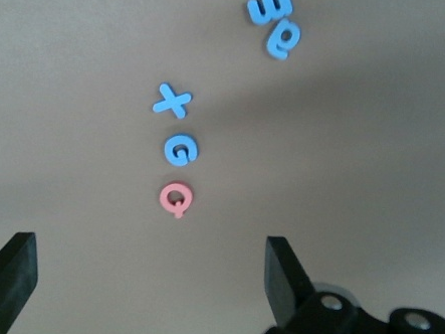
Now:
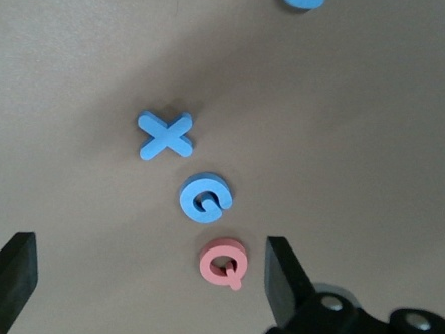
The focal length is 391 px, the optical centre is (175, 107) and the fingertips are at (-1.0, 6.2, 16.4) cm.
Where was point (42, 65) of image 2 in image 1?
[117, 34]
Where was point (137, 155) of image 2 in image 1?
[151, 107]
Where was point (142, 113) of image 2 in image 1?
[164, 83]
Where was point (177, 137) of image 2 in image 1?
[179, 104]
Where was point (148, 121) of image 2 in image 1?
[166, 88]
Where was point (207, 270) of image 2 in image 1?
[164, 198]
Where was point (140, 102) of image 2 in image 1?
[165, 76]
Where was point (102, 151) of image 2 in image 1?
[131, 98]
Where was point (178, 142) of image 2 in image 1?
[178, 107]
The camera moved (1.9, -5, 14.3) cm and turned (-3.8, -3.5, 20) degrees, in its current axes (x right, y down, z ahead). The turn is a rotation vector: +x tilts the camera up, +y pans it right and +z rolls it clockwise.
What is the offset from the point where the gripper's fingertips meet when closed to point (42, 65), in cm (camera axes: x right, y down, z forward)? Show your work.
In image 1: (117, 34)
Lens distortion: small
Corrected for the turn = (117, 34) rotated by (3.8, 3.5, -20) degrees = (114, 28)
Parallax in x = 114 - 42 = 72 px
Pixels from centre = 114 - 175 = -61 px
Depth = (focal length * move right - pixels from centre * move ahead) / parallax = (391 * 1.9 - (-61) * 14.3) / 72 = (742.9 - (-872.3)) / 72 = 1615.2 / 72 = 22.4 cm
Right of the camera = (x - centre x) * depth / focal length = (42 - 175) * 22.4 / 391 = -7.6 cm
Down from the camera = (y - centre y) * depth / focal length = (65 - 107) * 22.4 / 391 = -2.4 cm
Offset = (right, down, depth) - fingertips = (-7.6, -2.4, 22.4) - (-1.0, 6.2, 16.4) = (-6.6, -8.6, 6.0) cm
Between the fingers? no
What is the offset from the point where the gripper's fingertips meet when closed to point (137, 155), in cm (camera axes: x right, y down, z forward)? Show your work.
In image 1: (151, 107)
Lens distortion: small
Corrected for the turn = (151, 107) rotated by (3.8, 3.5, -20) degrees = (171, 86)
Parallax in y = 86 - 155 = -69 px
Pixels from centre = 86 - 107 = -21 px
Depth = (focal length * move down - pixels from centre * move ahead) / parallax = (391 * (-5) - (-21) * 14.3) / (-69) = (-1955 - (-300.3)) / (-69) = -1654.7 / (-69) = 24.0 cm
Right of the camera = (x - centre x) * depth / focal length = (137 - 175) * 24.0 / 391 = -2.3 cm
Down from the camera = (y - centre y) * depth / focal length = (155 - 107) * 24.0 / 391 = 2.9 cm
Offset = (right, down, depth) - fingertips = (-2.3, 2.9, 24.0) - (-1.0, 6.2, 16.4) = (-1.3, -3.3, 7.6) cm
Between the fingers? no
